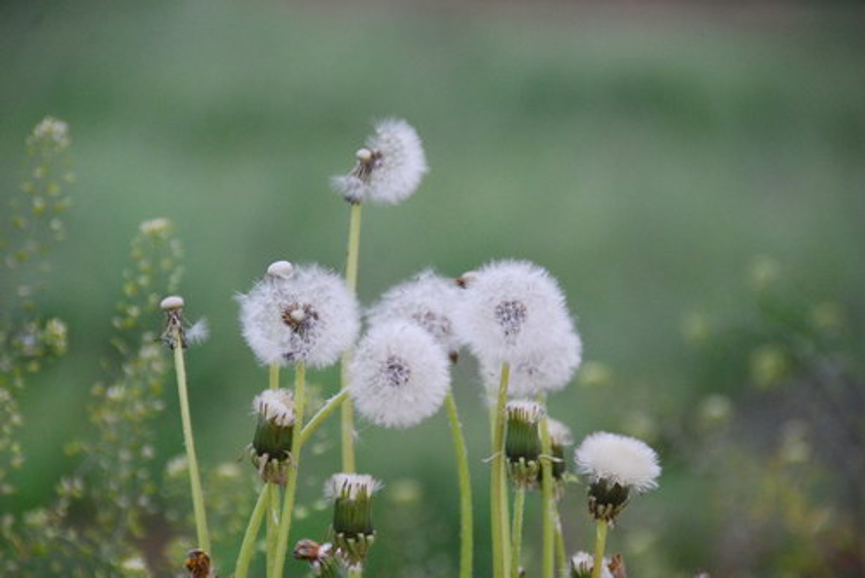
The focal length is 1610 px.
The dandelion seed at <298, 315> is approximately 4 centimetres in width.
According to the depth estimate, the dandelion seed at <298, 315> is 53 centimetres from the camera.
